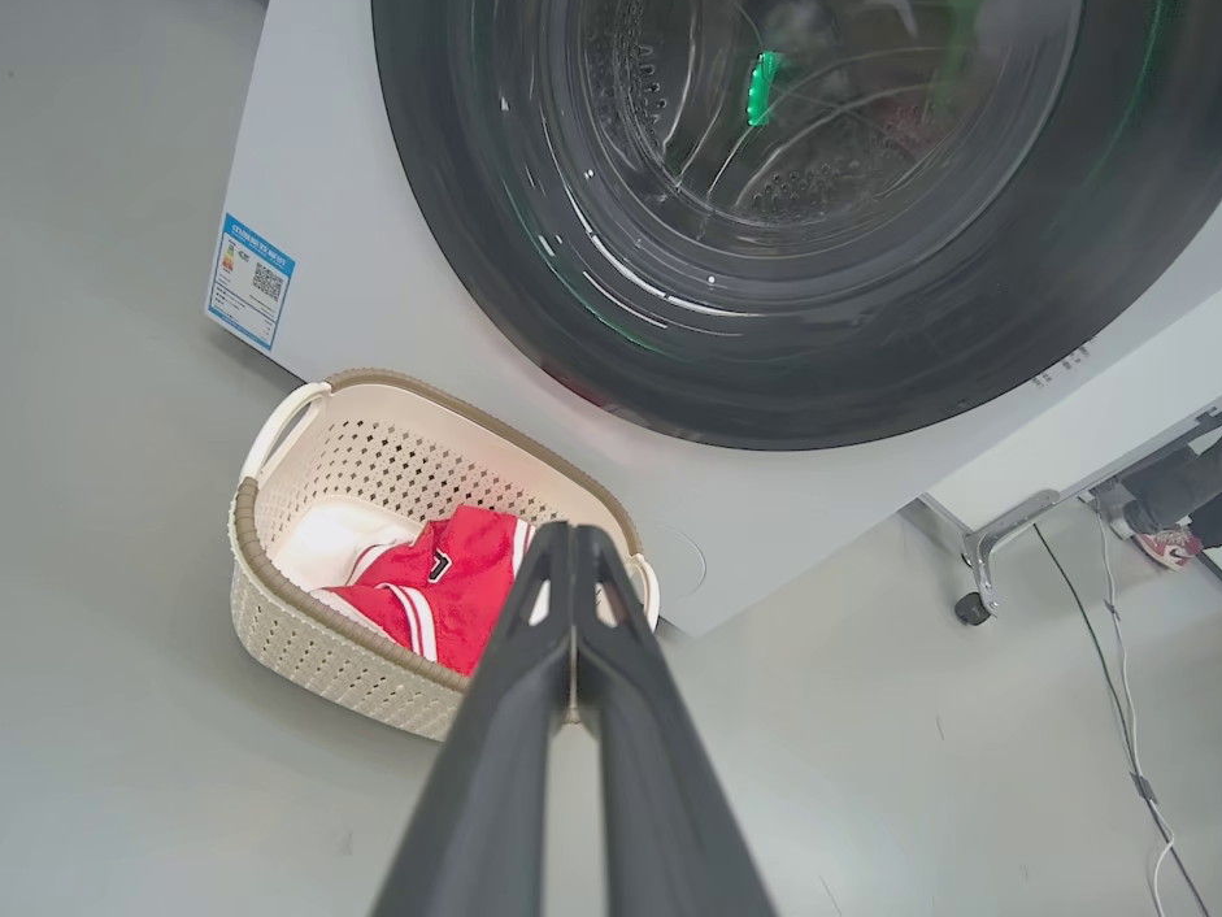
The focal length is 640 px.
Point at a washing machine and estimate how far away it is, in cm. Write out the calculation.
Pixel: (752, 224)
Endpoints: (207, 307), (1129, 307)
Size in the image = 1129 - 207 = 922 px
Physical size ~ 67.0 cm
Distance from the camera = focal length * physical size / size in the image = 640 * 67.0 / 922 = 46.5 cm
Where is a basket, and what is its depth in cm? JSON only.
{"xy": [394, 447], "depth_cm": 50.0}
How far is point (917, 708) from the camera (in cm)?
84.4
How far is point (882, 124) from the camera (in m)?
0.385
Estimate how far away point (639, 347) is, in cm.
44.7
